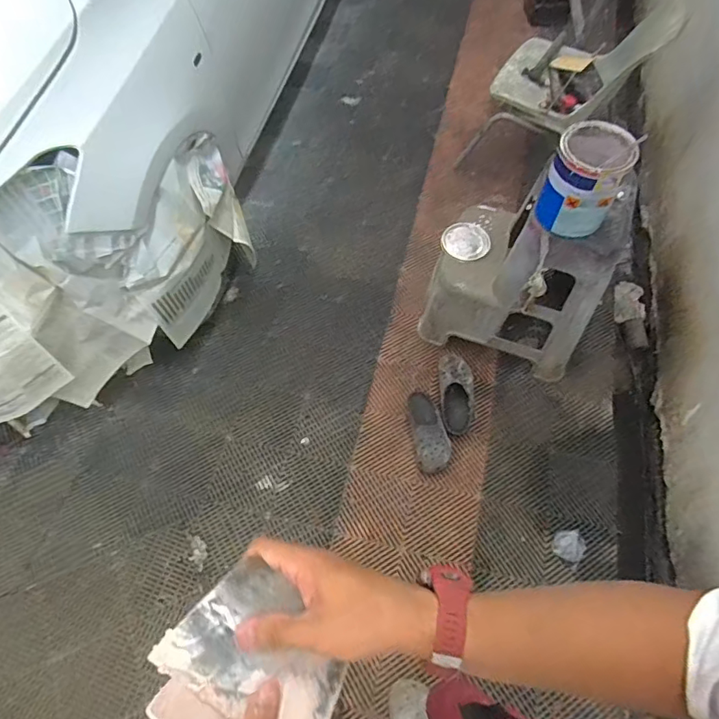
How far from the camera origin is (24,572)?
1.408 meters

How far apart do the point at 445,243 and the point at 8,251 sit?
117.4 centimetres

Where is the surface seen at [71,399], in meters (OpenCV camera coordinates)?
(-0.833, 0.115, 1.456)

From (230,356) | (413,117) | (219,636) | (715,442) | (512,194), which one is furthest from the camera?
(512,194)

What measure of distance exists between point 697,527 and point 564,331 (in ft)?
2.104

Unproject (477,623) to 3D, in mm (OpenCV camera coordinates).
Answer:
(97, 216, 414)

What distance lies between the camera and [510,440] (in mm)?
1600

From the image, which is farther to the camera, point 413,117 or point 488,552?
point 413,117

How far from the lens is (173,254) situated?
1.403m

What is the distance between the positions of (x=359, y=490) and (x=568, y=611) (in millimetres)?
1185

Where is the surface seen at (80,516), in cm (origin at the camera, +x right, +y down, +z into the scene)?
(-82.6, 46.3, 149.1)

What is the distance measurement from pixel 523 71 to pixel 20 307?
191.8cm

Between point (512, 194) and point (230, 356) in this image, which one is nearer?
point (230, 356)

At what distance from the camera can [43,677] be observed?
125.4cm

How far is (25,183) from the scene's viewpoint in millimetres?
1106

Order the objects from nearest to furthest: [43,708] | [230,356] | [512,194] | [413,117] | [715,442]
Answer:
[43,708]
[715,442]
[230,356]
[413,117]
[512,194]

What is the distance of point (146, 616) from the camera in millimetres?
1330

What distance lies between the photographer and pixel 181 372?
1.735m

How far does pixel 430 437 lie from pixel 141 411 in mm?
952

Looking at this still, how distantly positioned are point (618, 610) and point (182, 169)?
1431 mm

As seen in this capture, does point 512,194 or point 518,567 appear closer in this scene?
point 518,567

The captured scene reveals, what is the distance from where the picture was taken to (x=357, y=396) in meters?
1.707

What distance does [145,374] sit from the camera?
1748mm
